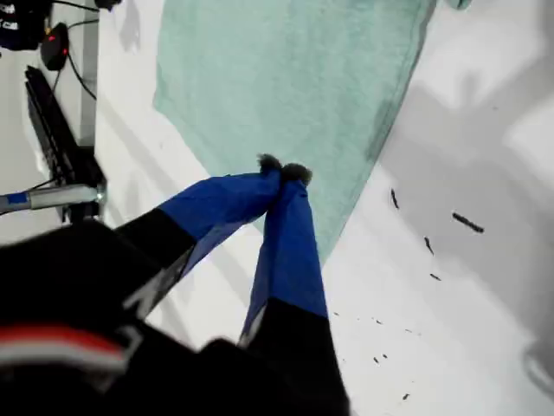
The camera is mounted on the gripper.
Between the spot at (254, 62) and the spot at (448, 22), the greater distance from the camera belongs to the spot at (254, 62).
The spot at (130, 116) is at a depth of 19.1 inches.
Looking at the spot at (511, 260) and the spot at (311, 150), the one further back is the spot at (311, 150).
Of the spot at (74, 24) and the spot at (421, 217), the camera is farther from the spot at (74, 24).
